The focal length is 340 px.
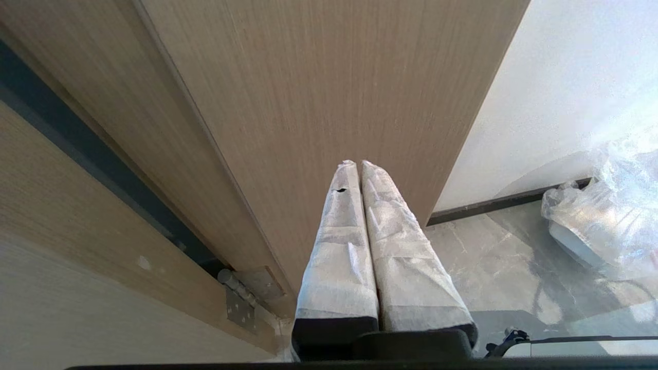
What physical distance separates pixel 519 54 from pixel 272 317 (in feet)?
2.035

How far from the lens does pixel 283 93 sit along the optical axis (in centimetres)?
18.7

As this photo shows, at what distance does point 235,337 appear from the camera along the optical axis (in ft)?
1.458

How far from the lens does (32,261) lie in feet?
0.572

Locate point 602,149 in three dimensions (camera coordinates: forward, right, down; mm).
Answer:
(709, 579, -87)

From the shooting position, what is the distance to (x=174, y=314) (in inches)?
11.93

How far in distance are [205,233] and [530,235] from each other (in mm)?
752

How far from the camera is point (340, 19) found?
0.156 meters

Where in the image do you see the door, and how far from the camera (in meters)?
(318,92), 0.191 meters

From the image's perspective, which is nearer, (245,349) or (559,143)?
(245,349)

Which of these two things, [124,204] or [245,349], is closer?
[124,204]

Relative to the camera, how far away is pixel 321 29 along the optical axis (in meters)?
0.159

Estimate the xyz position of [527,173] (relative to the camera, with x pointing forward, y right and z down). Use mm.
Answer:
(726, 428, -38)

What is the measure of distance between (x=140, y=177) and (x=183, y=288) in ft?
0.403

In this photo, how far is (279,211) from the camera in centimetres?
30.0

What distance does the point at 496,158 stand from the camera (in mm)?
634

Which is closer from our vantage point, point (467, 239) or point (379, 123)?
point (379, 123)

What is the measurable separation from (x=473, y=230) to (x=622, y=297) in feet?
1.049
